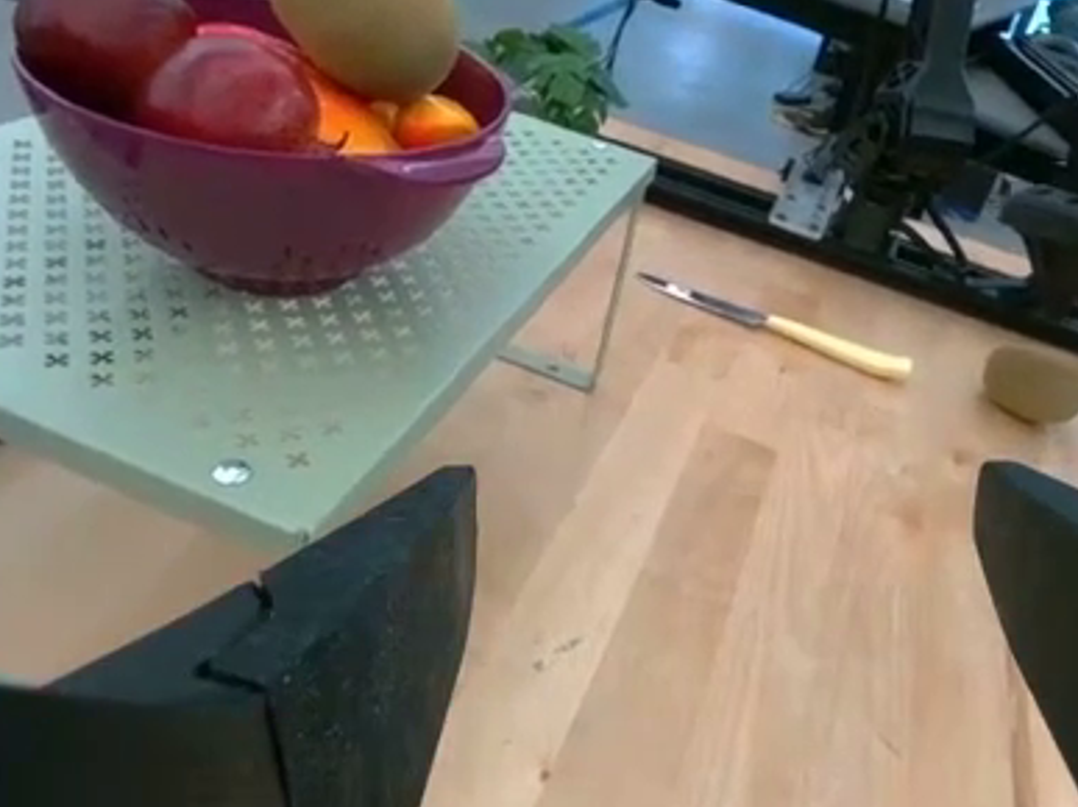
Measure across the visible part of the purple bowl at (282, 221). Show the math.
True size ≈ 11.8 cm
Edge pixels: (77, 175), (489, 173)
Size in the image = sqrt((489 - 77)^2 + (175 - 173)^2) = 412 px
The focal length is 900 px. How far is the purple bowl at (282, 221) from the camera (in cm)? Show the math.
Distance = focal length * true size / size in the image = 900 * 11.8 / 412 = 25.8 cm
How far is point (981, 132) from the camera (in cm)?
110.0
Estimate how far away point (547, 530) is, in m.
0.46
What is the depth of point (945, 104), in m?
0.72
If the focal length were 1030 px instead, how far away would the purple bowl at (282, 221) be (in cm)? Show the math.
Distance = focal length * true size / size in the image = 1030 * 11.8 / 412 = 29.5 cm
